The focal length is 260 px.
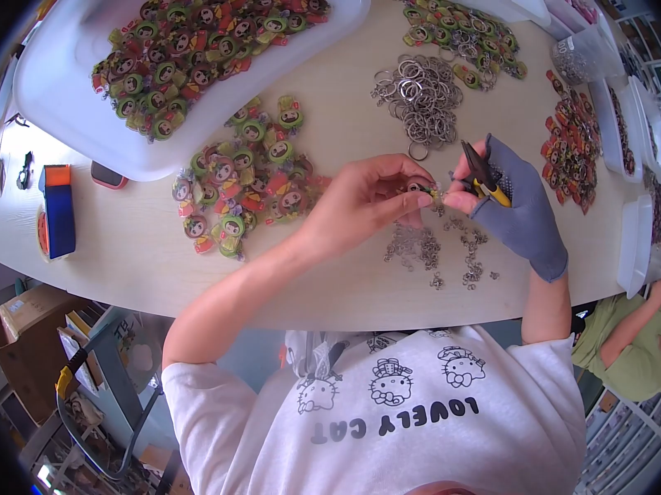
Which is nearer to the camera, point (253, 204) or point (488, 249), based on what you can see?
point (253, 204)

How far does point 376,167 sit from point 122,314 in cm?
107.0

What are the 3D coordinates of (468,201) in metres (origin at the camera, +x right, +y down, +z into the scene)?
(0.110, -0.037, 0.181)

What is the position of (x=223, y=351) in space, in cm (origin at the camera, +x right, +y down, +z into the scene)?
(-12.4, 11.9, 25.7)

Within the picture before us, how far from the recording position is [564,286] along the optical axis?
0.176 m

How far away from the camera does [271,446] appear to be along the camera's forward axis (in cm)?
17.7

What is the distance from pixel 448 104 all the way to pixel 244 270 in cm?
28.8

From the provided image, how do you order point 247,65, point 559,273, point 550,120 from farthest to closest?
point 550,120
point 247,65
point 559,273

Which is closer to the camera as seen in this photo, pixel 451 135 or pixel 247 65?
pixel 247 65

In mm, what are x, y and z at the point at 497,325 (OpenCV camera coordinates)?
(252, 121, 312)

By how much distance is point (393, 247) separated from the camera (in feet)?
0.905

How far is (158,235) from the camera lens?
0.266 m

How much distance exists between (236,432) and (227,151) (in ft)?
0.940

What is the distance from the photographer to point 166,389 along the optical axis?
0.211m

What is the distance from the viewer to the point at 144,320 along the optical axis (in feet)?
2.730

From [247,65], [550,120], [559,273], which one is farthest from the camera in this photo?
[550,120]

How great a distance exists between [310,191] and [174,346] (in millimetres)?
231

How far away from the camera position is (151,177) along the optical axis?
0.744ft

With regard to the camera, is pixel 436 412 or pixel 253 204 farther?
pixel 253 204

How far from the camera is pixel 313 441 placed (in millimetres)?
177

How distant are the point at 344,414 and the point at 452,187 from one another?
0.735 feet

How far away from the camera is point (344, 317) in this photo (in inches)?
11.67

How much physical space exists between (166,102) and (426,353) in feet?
1.294
